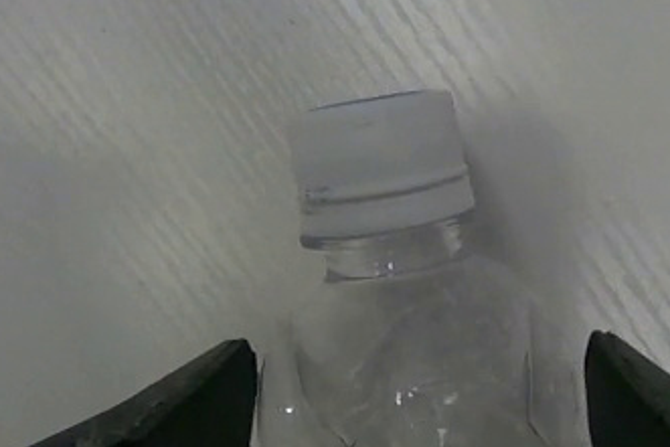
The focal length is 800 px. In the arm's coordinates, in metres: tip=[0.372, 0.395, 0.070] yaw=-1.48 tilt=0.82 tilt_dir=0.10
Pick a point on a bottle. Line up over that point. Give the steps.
Bottle: at (424, 435)
Spot straight below the gripper: (425, 325)
Offset right in the image ≈ 0.000 m
Offset up in the image ≈ -0.025 m
Image right, in the arm's axes = (cos(yaw), sin(yaw)) = (cos(-1.48), sin(-1.48)) = (0.091, -0.996)
Image up, in the arm's axes = (-sin(yaw), cos(yaw)) = (0.996, 0.091)
Move = offset right × image right + offset up × image up = 0.000 × (0.091, -0.996) + (-0.025) × (0.996, 0.091) = (-0.025, -0.002) m
Target = tip + move = (0.372, 0.395) + (-0.025, -0.002) = (0.347, 0.393) m
Distance to move = √((-0.025)² + (-0.002)²) = 0.025 m
Lined up before moving (within 0.02 m)? 0.025 ≥ 0.02, so no
